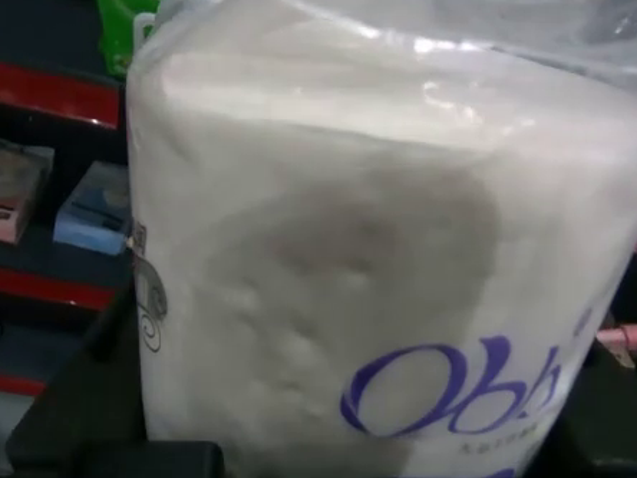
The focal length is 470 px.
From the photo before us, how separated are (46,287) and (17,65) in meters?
0.446

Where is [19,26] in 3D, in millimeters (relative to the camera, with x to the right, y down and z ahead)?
(-319, -227, 480)

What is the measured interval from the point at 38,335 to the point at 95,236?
0.484 meters

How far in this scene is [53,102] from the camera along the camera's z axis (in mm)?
466

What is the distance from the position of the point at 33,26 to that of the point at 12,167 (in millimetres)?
424

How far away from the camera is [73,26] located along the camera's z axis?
50.5 centimetres

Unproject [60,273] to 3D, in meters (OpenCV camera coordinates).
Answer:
(-0.439, 0.059, 0.773)

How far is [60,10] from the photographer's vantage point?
0.517 m

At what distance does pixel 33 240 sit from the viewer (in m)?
0.786

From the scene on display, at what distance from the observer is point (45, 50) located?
46.7 cm

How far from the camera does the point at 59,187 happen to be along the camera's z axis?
854 millimetres

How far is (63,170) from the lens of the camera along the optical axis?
2.861 feet

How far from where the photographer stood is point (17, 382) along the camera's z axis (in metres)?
1.040

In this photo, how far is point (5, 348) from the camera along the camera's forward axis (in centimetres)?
106.1

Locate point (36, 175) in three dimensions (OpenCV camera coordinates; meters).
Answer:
(-0.515, -0.115, 0.825)
